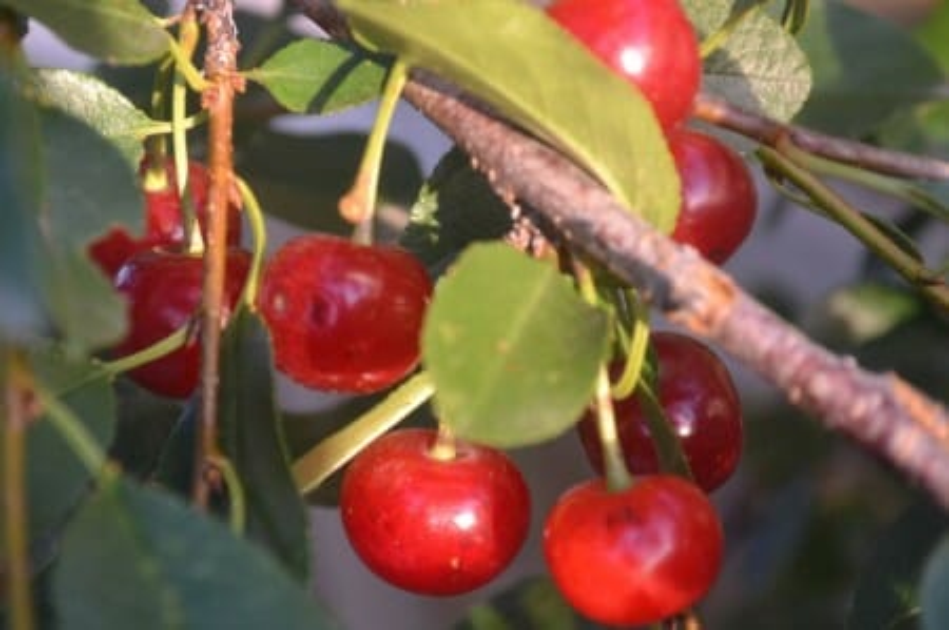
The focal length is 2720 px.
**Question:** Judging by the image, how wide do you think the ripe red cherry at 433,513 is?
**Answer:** Best guess: 0.8 inches.

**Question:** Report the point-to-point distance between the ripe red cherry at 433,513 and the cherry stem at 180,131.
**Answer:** Just about 2.1 inches.

